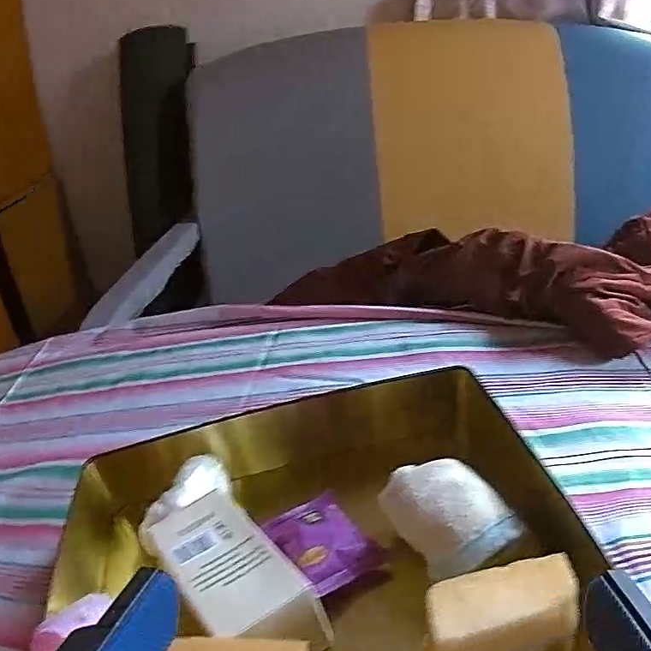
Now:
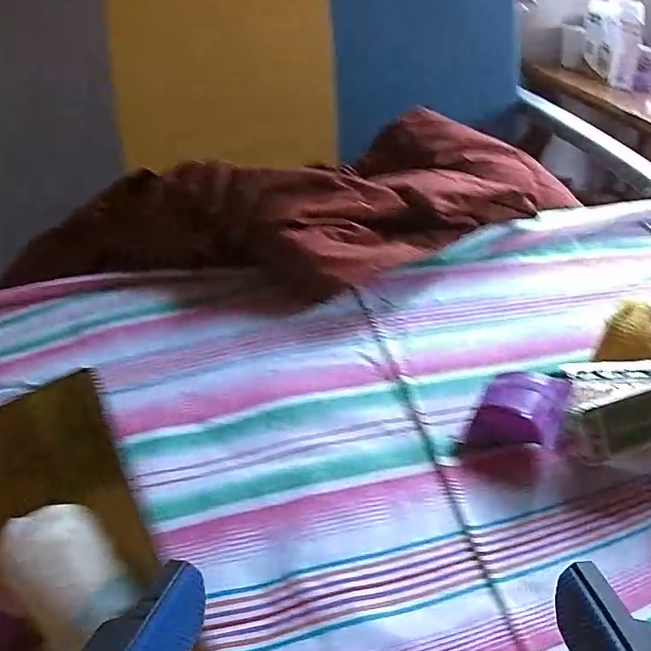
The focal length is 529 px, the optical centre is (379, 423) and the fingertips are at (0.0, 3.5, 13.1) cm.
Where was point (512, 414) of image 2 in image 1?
out of view
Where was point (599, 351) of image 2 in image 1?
out of view
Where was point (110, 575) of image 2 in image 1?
[500, 513]
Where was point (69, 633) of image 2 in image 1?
[454, 557]
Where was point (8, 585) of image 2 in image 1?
[390, 516]
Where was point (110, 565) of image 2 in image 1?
[499, 507]
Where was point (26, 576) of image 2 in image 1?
[422, 506]
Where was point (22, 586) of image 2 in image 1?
[415, 515]
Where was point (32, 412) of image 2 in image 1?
[372, 400]
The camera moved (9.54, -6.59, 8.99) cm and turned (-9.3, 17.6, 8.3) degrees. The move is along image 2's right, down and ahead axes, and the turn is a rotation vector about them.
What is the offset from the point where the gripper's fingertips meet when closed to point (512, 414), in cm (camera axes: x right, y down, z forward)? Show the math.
Same point in image 1: out of view, so can't triangulate
Estimated depth ≈ 27.3 cm
Right of the camera = (x − centre x) × depth ÷ focal length = (512 − 379) × 27.3 ÷ 529 = 6.9 cm
Down from the camera = (y − centre y) × depth ÷ focal length = (414 − 423) × 27.3 ÷ 529 = -0.5 cm
Offset = (right, down, depth) − fingertips = (6.9, -0.5, 27.3) − (0.0, 3.5, 13.1) = (6.9, -4.0, 14.2) cm
Between the fingers? no
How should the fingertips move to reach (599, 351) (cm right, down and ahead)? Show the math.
Same point in image 1: out of view, so can't triangulate
Estimated depth ≈ 33.4 cm
Right of the camera ≈ 14.8 cm
Down from the camera ≈ -4.9 cm
Offset = (right, down, depth) − fingertips = (14.8, -4.9, 33.4) − (0.0, 3.5, 13.1) = (14.8, -8.4, 20.3) cm
Between the fingers? no
